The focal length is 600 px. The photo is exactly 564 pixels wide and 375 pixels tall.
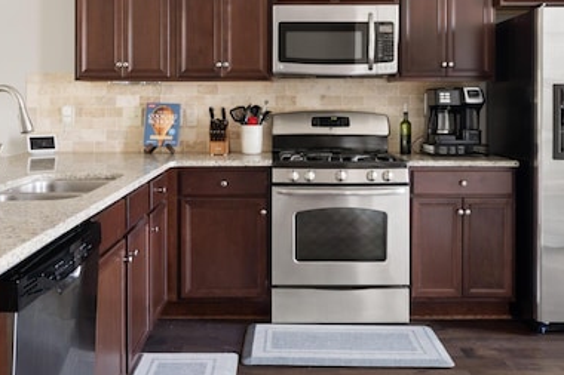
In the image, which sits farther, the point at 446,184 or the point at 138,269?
the point at 446,184

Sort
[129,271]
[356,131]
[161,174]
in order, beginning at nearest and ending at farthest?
1. [129,271]
2. [161,174]
3. [356,131]

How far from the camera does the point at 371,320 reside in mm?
3365

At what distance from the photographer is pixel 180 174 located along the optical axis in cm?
338

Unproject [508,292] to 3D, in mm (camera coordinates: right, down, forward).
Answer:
(1282, 594, 3397)

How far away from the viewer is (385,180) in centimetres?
329

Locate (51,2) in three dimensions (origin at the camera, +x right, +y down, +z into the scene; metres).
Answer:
(-1.48, -1.19, 3.86)

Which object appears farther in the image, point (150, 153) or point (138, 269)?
point (150, 153)

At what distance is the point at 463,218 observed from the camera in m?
3.35

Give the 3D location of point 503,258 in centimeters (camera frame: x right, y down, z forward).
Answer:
(126, 40, 338)

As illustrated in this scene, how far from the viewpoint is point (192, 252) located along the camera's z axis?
3.42 metres

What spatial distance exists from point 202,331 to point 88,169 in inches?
42.1

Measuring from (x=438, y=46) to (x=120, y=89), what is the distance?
204 centimetres

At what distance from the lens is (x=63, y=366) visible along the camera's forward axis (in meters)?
1.60

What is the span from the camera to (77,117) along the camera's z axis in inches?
156

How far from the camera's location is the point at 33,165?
320cm

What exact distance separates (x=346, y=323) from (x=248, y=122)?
133cm

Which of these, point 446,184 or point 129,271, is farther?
point 446,184

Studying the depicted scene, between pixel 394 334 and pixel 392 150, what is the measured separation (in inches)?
48.1

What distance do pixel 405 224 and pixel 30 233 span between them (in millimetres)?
2247

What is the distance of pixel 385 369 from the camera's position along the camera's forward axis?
9.29 ft

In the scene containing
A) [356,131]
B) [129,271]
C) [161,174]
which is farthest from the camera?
[356,131]

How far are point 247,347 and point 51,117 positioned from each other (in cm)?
202
